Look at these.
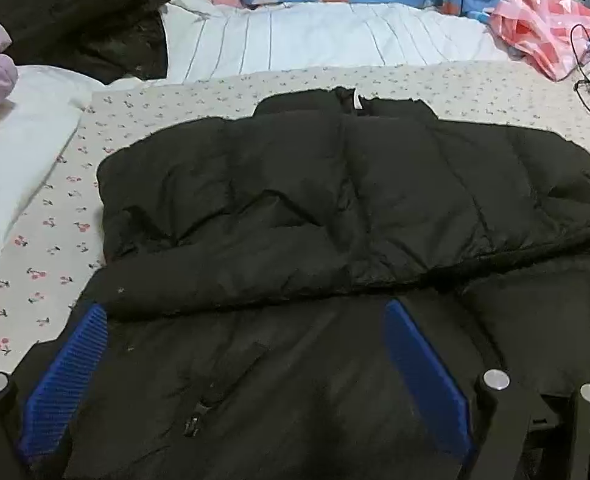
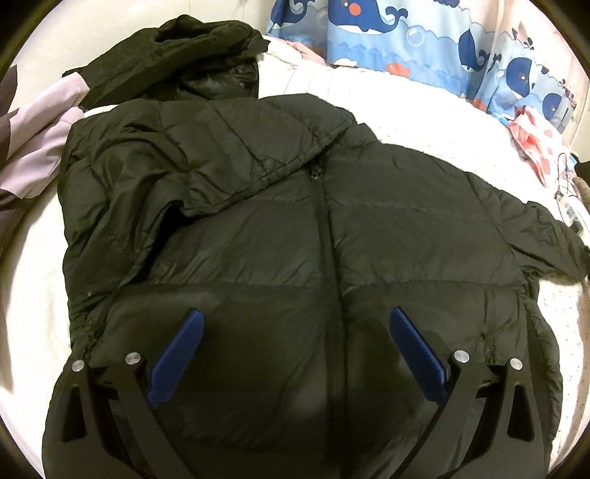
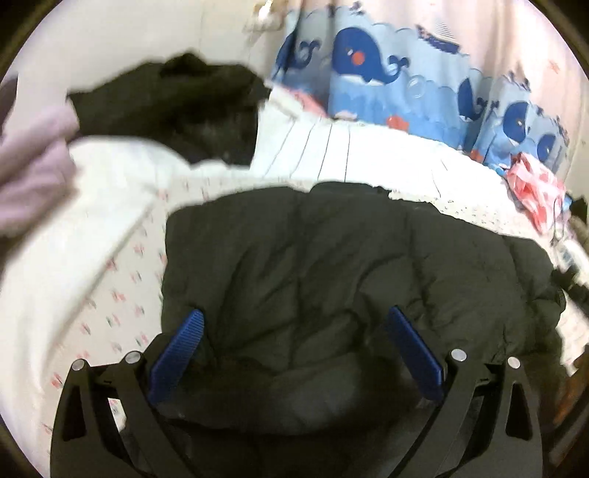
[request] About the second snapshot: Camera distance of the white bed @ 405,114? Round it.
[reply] 18 in, roughly.
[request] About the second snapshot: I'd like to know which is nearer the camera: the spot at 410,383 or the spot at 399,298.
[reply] The spot at 410,383 is closer.
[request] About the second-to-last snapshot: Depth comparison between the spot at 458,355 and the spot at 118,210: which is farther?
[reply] The spot at 118,210 lies farther out.
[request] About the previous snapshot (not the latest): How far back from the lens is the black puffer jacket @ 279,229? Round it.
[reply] Its depth is about 7 in.
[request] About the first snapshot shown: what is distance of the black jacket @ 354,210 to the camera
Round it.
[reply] About 10 in.
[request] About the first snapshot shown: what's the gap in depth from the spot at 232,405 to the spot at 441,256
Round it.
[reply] Looks like 2 in.
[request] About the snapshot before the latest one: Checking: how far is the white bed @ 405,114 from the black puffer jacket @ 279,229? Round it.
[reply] About 20 in apart.
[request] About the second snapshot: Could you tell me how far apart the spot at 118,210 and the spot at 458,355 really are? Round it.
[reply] About 8 in.
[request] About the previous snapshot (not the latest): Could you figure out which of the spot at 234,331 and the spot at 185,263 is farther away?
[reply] The spot at 185,263 is farther.
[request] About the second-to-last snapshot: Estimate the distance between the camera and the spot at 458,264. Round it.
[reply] Approximately 6 in.
